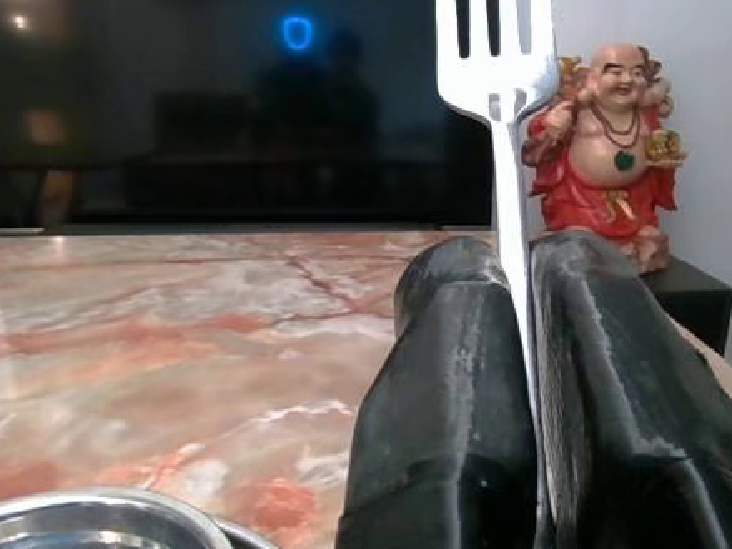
Could you figure out which of the surface at (551, 127) and the fork at (496, 84) is farther away?
the surface at (551, 127)
Could you figure out which of the surface at (621, 240) and the surface at (554, 240) is farther away?
the surface at (621, 240)
Could you figure out which of the surface at (258, 283) and the surface at (74, 406) is farther away?
the surface at (258, 283)
Could you figure out which of the surface at (113, 250) and the surface at (59, 421) is farther away?
the surface at (113, 250)
Let me check the distance from the fork at (496, 84) to the surface at (113, 250).
33.8 inches
Straight-line distance, the surface at (59, 421) to the surface at (258, 283)?
12.2 inches
